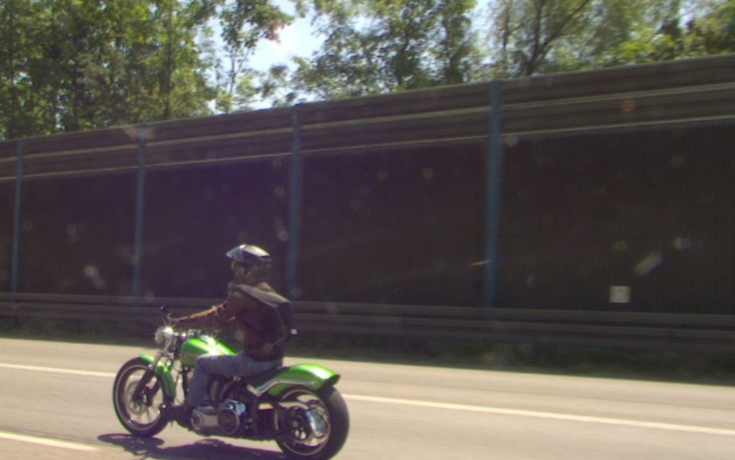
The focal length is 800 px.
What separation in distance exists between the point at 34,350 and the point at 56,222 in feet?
18.1

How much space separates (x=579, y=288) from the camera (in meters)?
14.6

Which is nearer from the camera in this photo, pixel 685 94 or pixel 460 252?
pixel 685 94

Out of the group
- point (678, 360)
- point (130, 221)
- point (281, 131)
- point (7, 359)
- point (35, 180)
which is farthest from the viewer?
point (35, 180)

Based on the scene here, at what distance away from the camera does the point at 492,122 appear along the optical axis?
15.4m

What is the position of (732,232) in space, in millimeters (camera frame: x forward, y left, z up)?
(13837, -5582, -60)

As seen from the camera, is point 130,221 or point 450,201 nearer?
point 450,201

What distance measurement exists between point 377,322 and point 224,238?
4519mm

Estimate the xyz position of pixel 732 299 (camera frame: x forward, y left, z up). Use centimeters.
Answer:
(1377, -557, -107)

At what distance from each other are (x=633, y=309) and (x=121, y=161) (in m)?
11.4

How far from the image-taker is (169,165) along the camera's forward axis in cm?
1792

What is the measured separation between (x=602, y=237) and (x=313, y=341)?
31.0 feet

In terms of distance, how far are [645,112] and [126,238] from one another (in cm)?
1098

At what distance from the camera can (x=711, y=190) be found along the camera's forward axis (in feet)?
46.0

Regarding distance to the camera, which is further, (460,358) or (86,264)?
(86,264)

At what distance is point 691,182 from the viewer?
1411 centimetres

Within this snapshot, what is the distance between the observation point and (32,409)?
8022 mm

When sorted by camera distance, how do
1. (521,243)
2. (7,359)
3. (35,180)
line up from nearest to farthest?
(7,359)
(521,243)
(35,180)

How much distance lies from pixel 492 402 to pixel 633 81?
23.5ft

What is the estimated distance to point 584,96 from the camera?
586 inches

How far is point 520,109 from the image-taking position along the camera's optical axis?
1524cm

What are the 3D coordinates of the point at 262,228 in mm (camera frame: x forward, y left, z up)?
(16813, 2236, 36)

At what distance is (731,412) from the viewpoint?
957cm
